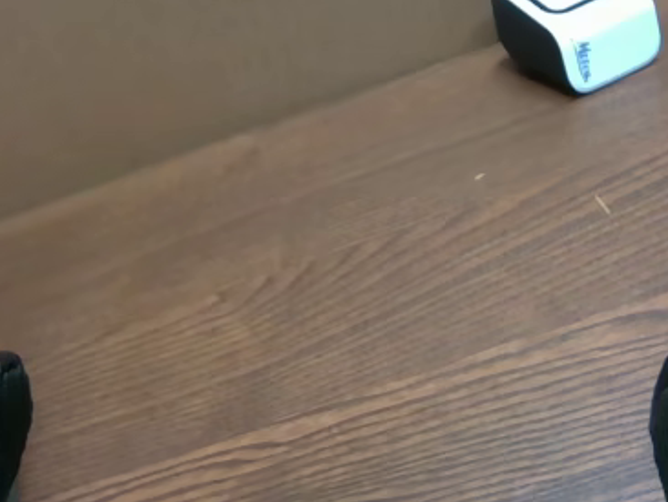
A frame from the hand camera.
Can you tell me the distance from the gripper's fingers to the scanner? 43.8 centimetres
